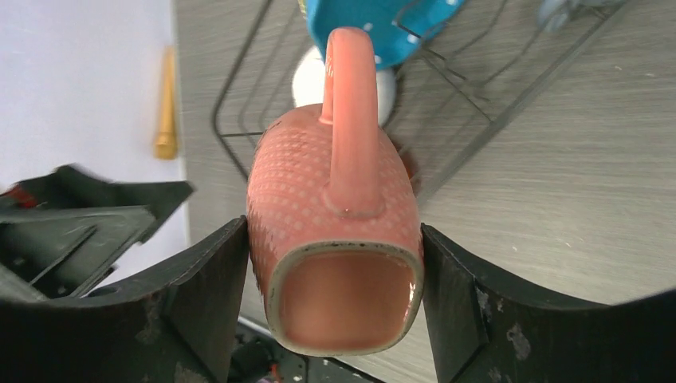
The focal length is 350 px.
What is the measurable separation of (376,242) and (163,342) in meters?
0.059

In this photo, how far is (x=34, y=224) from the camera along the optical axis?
0.715 ft

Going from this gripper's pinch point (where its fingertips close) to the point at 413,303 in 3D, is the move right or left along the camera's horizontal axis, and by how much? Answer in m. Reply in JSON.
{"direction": "right", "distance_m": 0.027}

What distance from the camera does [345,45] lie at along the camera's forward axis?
0.386 feet

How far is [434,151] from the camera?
0.374 metres

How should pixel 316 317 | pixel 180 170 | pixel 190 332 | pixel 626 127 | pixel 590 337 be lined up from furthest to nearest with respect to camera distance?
pixel 180 170, pixel 626 127, pixel 316 317, pixel 190 332, pixel 590 337

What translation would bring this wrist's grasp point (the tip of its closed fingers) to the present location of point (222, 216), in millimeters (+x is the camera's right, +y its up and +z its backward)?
(-211, -27, -474)

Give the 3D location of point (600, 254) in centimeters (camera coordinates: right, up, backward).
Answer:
(22.7, -5.4, -29.7)

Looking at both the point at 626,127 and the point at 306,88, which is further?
the point at 306,88

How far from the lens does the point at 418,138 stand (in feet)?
1.256

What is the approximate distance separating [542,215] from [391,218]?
274 mm

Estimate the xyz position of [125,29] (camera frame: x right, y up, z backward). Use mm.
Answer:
(-406, 308, -645)

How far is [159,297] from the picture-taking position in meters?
0.074

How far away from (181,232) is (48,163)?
0.283 m

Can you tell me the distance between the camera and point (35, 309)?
4.3 cm

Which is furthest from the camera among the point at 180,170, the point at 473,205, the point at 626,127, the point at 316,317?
the point at 180,170

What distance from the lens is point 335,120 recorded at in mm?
111

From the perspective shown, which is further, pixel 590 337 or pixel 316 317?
pixel 316 317

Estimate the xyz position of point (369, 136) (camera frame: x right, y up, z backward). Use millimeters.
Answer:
(9, 18, -109)

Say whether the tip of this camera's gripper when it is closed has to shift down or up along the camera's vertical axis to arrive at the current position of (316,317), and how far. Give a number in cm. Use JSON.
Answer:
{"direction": "down", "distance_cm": 2.4}

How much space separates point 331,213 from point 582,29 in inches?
12.10

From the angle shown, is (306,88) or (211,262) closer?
(211,262)

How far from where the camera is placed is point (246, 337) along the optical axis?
60.4cm

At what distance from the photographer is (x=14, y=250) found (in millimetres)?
217

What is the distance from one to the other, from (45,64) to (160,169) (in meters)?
0.256

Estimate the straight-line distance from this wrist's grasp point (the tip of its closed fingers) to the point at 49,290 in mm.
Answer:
200

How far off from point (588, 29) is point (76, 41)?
2.415 feet
